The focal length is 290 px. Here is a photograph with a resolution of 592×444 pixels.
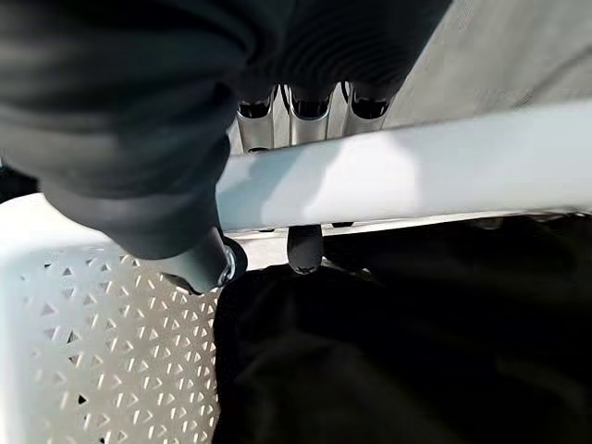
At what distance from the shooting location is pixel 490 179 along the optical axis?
2.96 inches

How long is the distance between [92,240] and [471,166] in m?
0.136

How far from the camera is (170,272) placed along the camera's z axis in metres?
0.088

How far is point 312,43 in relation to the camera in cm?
6.3

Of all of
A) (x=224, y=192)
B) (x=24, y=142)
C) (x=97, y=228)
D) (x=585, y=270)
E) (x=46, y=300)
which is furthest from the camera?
(x=585, y=270)

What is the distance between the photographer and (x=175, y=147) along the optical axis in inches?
2.06

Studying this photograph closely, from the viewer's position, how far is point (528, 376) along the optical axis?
0.539 ft

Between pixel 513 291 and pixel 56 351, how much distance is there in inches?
9.80

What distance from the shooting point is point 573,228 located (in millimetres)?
168

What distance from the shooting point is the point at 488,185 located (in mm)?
76

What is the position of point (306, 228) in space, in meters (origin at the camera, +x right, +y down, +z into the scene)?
(0.010, -0.003, 0.118)

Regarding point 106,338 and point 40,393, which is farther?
point 106,338

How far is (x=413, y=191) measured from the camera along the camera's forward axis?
0.269 feet

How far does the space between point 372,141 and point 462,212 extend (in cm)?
3.6

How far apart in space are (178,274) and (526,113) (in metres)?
0.100

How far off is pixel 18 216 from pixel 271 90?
0.354 feet

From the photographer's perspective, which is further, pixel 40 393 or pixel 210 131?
pixel 40 393

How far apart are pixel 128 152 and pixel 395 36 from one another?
0.061 m

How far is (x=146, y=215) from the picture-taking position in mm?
64

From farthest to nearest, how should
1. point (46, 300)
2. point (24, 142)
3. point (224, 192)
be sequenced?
point (46, 300) > point (224, 192) > point (24, 142)

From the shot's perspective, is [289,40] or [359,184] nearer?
[289,40]

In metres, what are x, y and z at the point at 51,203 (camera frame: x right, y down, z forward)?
(-0.049, -0.007, 0.062)

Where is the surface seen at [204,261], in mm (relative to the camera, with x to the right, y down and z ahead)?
(-24, 8, 88)
